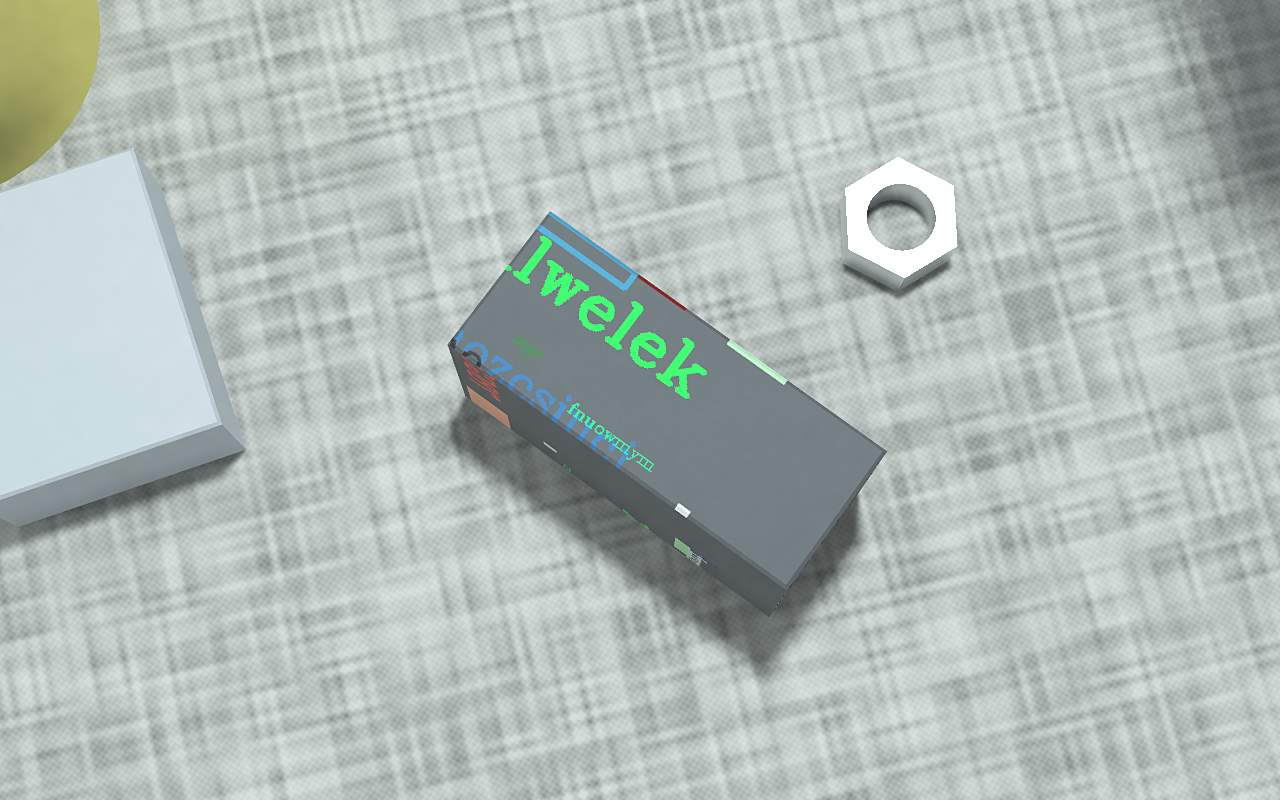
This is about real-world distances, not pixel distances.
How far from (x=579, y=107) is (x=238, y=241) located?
8.9 cm

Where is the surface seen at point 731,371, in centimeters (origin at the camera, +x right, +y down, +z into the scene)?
(1.9, -0.6, 47.2)

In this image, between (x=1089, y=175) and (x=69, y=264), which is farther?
(x=1089, y=175)

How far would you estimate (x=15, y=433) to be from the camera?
0.493 m

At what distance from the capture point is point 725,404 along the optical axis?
18.54 inches

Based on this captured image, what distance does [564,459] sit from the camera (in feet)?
1.680

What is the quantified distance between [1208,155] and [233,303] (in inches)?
9.41

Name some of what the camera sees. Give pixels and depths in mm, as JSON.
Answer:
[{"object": "box", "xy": [661, 413], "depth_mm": 471}]

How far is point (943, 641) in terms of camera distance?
1.703 ft

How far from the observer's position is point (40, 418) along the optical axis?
0.493 meters

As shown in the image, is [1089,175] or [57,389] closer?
[57,389]

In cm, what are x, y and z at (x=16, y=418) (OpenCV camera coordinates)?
(-13.8, 0.4, 49.3)

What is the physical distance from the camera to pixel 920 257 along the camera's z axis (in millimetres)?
523

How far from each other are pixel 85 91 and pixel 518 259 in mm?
134

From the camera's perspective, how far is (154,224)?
0.502 metres

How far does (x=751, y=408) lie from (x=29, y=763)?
0.616 ft

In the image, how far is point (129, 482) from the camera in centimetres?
51.7
